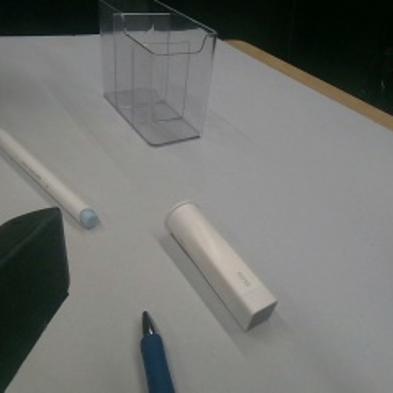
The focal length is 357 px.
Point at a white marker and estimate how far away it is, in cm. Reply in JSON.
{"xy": [43, 175], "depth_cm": 26.4}
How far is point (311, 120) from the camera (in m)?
0.430
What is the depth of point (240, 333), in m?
0.196
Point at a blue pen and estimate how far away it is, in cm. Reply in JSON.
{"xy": [156, 360], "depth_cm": 16.8}
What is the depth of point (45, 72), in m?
0.437
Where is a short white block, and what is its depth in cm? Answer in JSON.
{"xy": [221, 266], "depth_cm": 20.5}
